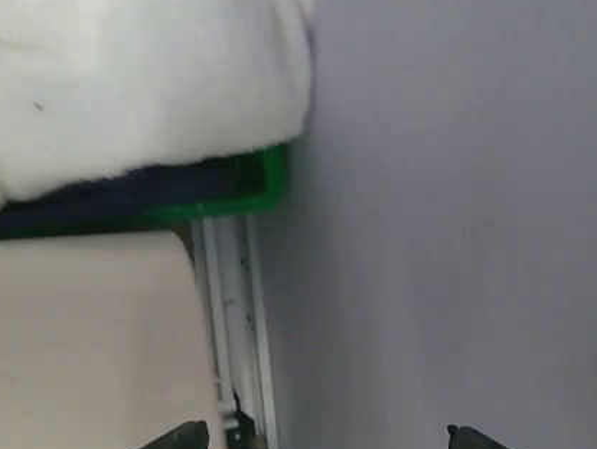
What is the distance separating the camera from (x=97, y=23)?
370mm

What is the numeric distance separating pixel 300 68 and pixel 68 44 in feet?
0.48

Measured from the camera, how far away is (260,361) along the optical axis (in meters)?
0.50

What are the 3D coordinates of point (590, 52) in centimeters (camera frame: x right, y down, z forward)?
(9.3, -5.4, 17.6)

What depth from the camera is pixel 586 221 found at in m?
0.18

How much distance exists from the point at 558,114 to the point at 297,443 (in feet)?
1.27

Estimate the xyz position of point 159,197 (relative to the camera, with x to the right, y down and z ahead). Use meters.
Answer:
(-0.099, -0.019, 0.412)

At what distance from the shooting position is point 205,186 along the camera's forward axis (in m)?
0.42

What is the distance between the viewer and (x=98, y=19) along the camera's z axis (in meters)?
0.37

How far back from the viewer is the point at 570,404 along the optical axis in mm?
196

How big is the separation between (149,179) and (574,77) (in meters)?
0.30

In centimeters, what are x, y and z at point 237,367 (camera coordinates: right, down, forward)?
(-5.4, 12.7, 49.8)

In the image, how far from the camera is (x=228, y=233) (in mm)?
481

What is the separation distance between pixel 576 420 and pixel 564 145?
0.10 meters

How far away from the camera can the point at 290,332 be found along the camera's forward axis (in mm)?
461

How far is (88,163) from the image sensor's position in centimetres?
37.9
